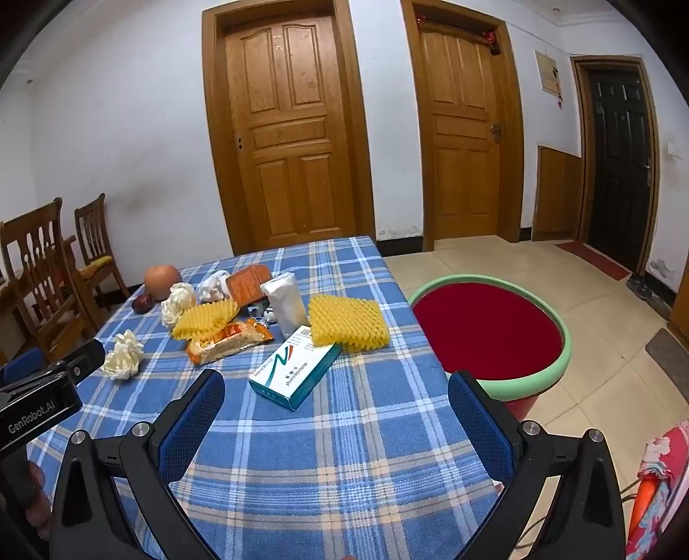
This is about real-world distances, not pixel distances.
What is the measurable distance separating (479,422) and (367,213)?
173.2 centimetres

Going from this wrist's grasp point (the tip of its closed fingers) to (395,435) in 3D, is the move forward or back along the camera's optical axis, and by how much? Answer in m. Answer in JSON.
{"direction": "forward", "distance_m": 0.050}

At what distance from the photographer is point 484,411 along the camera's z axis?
7.3 cm

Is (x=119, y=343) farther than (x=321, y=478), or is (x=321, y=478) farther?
(x=119, y=343)

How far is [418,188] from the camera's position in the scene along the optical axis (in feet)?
5.41

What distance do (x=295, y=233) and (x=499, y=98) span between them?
208.7 centimetres

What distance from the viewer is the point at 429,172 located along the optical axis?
1605mm

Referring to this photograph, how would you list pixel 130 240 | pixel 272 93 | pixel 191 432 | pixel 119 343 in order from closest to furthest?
1. pixel 191 432
2. pixel 119 343
3. pixel 272 93
4. pixel 130 240

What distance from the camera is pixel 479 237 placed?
6.790ft

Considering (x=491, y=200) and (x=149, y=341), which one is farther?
(x=491, y=200)

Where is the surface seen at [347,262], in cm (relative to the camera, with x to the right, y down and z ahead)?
(1.4, -5.5, 45.5)

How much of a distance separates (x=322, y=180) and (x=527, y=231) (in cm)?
182.5

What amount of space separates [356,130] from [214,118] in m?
0.89

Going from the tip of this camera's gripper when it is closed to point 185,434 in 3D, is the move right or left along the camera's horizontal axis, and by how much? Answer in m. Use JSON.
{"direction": "left", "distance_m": 0.053}

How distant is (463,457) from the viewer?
5.93 inches

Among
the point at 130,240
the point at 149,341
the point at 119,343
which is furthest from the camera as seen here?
the point at 130,240

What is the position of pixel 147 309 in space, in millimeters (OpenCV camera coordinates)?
(-345, 27, 391)

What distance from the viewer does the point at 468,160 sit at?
1758mm

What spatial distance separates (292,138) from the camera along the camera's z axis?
1.59 m

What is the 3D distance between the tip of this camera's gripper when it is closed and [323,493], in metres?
0.10

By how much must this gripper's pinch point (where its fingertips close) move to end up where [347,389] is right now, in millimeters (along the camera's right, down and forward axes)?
(7, 48, 97)

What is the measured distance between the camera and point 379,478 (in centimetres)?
15.0

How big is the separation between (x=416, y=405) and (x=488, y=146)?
2.32 m

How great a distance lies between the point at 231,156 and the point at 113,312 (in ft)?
5.16

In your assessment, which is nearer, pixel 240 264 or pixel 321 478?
pixel 321 478

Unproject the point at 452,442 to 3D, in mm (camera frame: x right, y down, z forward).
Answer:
(85, 111, 164)

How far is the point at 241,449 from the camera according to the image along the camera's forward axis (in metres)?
0.18
